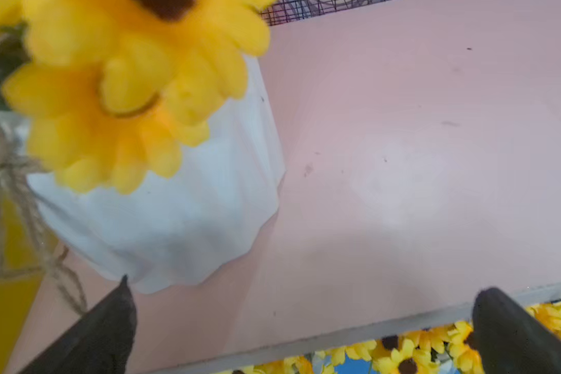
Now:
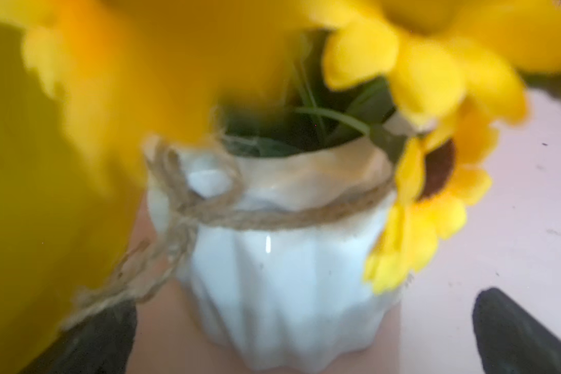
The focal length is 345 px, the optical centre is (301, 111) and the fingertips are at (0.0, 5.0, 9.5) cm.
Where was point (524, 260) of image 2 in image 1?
[413, 148]
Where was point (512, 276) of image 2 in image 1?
[403, 162]
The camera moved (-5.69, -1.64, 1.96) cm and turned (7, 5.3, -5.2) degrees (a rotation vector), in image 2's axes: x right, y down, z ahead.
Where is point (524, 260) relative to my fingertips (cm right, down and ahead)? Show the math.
In image 1: (413, 148)
Lens distortion: small
Corrected for the turn = (413, 148) rotated by (-7, -5.3, 5.2) degrees = (375, 199)
Disparity in x = 375 - 524 = -149 px
Pixels from centre = 375 - 301 = 74 px
Depth = (focal length * move right - pixels from centre * move ahead) / disparity = (345 * (-5.69) - 74 * 1.96) / (-149) = (-1963.05 - 145.04) / (-149) = -2108.09 / (-149) = 14.1 cm
Right of the camera: about 9.1 cm
Down from the camera: about 5.7 cm
From the fingertips = (right, down, depth) - fingertips = (9.1, 5.7, 14.1) - (0.0, 5.0, 9.5) = (9.1, 0.7, 4.6) cm
Would closing now pinch that exact spot? no
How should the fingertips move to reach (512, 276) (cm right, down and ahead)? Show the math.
In image 1: (403, 162)
Lens distortion: small
Corrected for the turn = (403, 162) rotated by (-7, -5.3, 5.2) degrees = (364, 212)
Disparity in x = 364 - 512 = -148 px
Pixels from centre = 364 - 301 = 63 px
Depth = (focal length * move right - pixels from centre * move ahead) / disparity = (345 * (-5.69) - 63 * 1.96) / (-148) = (-1963.05 - 123.48) / (-148) = -2086.53 / (-148) = 14.1 cm
Right of the camera: about 8.6 cm
Down from the camera: about 6.3 cm
From the fingertips = (right, down, depth) - fingertips = (8.6, 6.3, 14.1) - (0.0, 5.0, 9.5) = (8.6, 1.3, 4.6) cm
Would closing now pinch that exact spot? no
